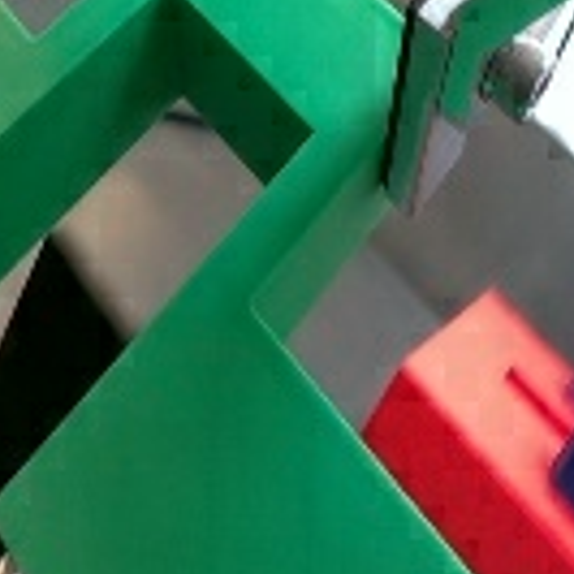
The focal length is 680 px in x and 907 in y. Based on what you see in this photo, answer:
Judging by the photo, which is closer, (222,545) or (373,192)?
(222,545)

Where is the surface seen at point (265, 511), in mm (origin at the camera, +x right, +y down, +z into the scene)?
(-3, 25, 103)

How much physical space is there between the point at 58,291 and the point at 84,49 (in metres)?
0.059

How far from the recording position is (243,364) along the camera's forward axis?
0.363 ft

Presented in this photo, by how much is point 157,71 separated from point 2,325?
0.107 m

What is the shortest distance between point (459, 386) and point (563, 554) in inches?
2.49

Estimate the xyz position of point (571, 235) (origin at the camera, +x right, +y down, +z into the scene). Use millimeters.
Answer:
(217, -30, 521)

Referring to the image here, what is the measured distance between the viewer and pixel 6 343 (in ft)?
0.597

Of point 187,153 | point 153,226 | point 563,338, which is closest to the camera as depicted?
point 153,226

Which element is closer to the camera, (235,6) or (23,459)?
(235,6)

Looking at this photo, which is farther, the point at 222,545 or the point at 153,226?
the point at 153,226

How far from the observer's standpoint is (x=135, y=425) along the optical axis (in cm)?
10.6

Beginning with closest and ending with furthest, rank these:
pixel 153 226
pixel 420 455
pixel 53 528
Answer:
pixel 53 528
pixel 420 455
pixel 153 226

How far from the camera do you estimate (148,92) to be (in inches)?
5.93

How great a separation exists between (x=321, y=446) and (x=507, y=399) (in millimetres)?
238

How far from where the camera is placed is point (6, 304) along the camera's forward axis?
0.228 m

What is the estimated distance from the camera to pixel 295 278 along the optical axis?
12.7 centimetres

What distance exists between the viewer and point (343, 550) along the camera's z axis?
10.1 centimetres

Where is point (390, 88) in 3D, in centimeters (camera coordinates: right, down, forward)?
(2.0, -2.9, 13.1)

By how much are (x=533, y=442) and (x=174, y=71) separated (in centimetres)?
22.0

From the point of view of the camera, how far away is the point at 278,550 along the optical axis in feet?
0.330

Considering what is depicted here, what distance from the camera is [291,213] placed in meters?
0.121
